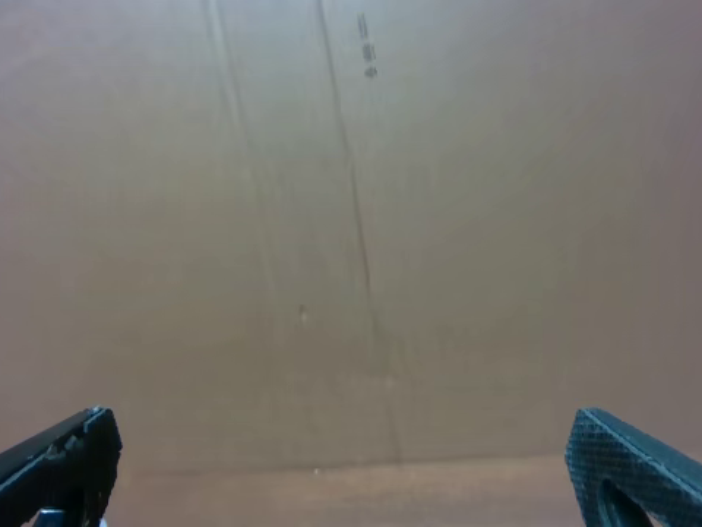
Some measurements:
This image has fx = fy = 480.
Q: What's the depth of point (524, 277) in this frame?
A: 59.7 cm
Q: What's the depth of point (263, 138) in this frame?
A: 63.3 cm
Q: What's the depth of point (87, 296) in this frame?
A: 72.5 cm
